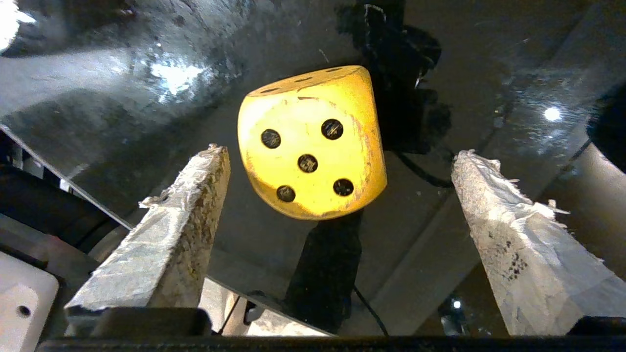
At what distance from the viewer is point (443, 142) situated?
0.486ft

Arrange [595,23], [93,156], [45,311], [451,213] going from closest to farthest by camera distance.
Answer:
1. [595,23]
2. [451,213]
3. [93,156]
4. [45,311]

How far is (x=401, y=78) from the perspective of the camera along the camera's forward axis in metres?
0.141

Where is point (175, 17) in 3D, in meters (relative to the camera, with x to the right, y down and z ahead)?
(-0.063, -0.074, 0.145)

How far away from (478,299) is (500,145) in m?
0.091

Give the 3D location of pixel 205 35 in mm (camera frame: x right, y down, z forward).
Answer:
(-50, -66, 146)

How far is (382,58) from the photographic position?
0.454 ft

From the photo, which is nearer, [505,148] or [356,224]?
[505,148]

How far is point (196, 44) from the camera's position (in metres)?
0.148

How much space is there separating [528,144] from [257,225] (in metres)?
0.143

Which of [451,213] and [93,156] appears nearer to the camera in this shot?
[451,213]

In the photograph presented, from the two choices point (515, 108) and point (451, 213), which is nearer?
point (515, 108)

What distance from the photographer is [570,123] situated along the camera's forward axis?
13.6 cm

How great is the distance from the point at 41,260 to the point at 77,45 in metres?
0.221

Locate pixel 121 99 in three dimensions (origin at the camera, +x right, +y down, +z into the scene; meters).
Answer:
(-0.100, -0.042, 0.165)

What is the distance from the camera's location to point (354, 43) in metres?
0.138

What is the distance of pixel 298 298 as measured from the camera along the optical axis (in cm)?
19.9

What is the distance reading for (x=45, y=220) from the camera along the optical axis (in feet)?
1.104

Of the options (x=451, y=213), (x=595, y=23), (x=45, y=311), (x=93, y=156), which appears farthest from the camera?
(x=45, y=311)

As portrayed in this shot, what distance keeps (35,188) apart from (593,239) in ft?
1.659

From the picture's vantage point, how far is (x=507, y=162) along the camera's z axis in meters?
0.148

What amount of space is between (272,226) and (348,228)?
0.043 metres
